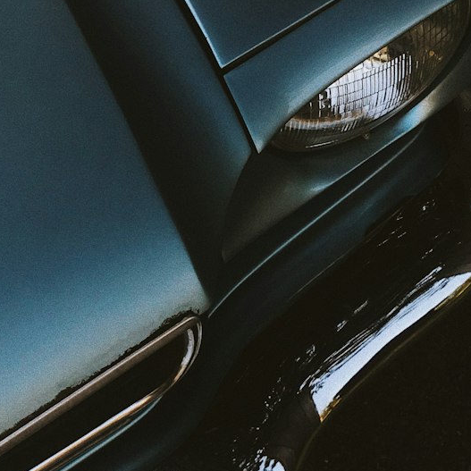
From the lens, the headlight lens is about 89.0 cm away.
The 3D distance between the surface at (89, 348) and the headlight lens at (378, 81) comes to 29.9 cm.
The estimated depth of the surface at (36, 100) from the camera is 80.3 cm.
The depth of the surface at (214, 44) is 82.8 cm.
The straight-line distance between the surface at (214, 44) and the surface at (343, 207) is 22.1 cm.
